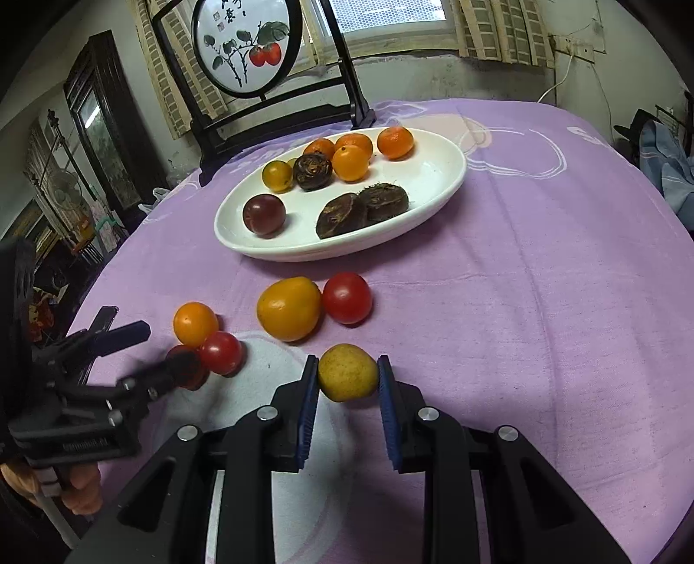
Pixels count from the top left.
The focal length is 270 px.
more distant of the red tomato at (x=347, y=298) / the small yellow fruit at (x=347, y=373) - the red tomato
more distant of the white oval plate at (x=433, y=174) / the dark wooden screen stand at (x=289, y=126) - the dark wooden screen stand
more distant of the yellow-orange fruit at (x=289, y=309) / point (x=386, y=208) - point (x=386, y=208)
more distant of point (x=378, y=285) / point (x=428, y=175) - point (x=428, y=175)
more distant of point (x=485, y=437) / point (x=509, y=209) - point (x=509, y=209)
more distant of point (x=188, y=164) / point (x=299, y=239) - point (x=188, y=164)
